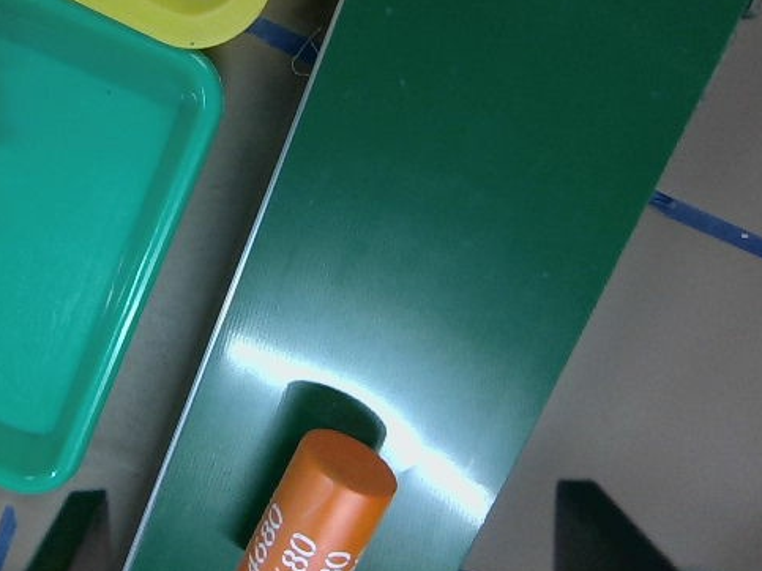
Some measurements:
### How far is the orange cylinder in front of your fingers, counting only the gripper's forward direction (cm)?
13.4cm forward.

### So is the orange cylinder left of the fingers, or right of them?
Pretty sure it's right.

